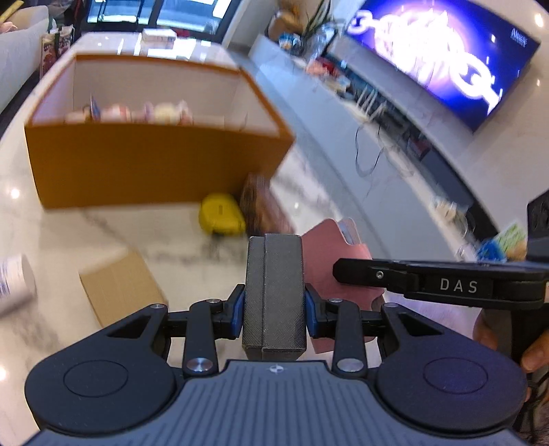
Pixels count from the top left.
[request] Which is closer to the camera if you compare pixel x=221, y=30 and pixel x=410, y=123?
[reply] pixel x=410, y=123
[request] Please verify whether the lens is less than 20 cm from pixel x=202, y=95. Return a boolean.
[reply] false
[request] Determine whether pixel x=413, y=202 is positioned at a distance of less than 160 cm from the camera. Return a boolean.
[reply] true
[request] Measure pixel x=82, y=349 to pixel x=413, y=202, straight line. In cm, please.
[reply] 119.7 cm
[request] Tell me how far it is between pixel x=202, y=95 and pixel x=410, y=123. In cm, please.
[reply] 129.1 cm
